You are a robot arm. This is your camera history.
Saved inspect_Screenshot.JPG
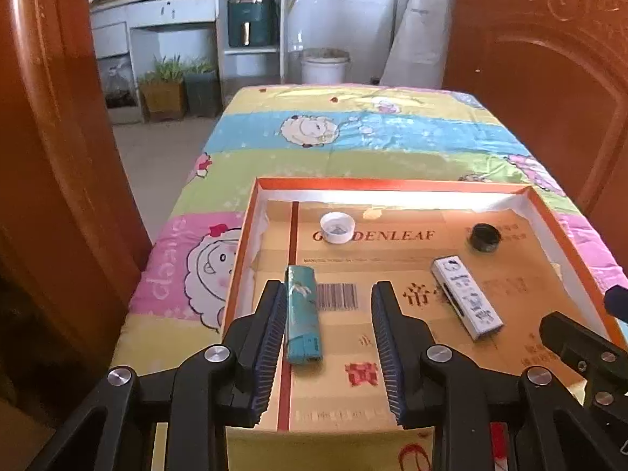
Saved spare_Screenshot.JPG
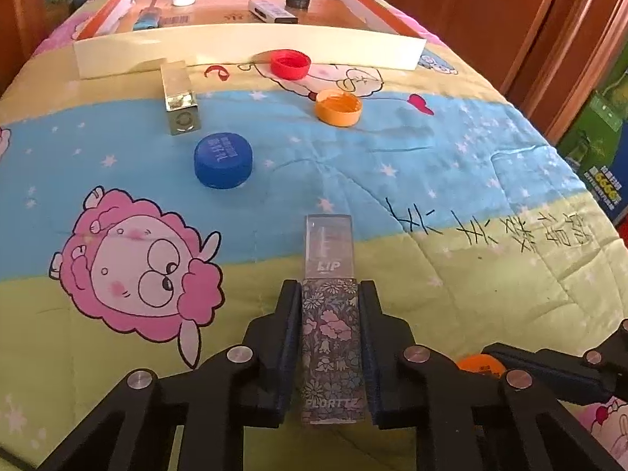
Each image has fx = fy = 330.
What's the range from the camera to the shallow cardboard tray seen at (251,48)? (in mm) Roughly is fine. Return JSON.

{"estimate_mm": 232}

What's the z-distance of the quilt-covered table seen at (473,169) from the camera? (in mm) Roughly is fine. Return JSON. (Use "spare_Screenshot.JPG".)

{"estimate_mm": 210}

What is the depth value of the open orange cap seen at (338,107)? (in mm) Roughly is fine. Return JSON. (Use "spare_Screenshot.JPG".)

{"estimate_mm": 208}

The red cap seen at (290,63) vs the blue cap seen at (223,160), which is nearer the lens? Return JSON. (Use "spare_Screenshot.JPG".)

{"estimate": "blue cap"}

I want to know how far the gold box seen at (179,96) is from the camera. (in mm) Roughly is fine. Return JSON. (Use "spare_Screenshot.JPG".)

{"estimate_mm": 171}

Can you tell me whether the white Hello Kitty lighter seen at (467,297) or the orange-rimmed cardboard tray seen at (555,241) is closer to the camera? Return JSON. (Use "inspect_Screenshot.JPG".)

{"estimate": "white Hello Kitty lighter"}

